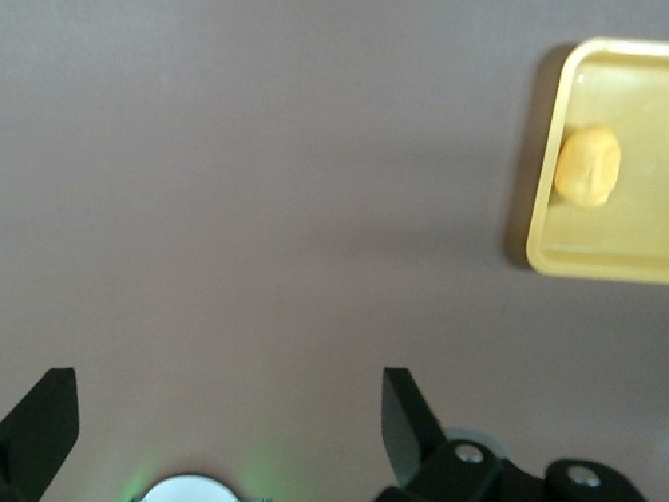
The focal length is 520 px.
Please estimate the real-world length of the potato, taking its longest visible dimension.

3.6in

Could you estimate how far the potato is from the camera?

21.8in

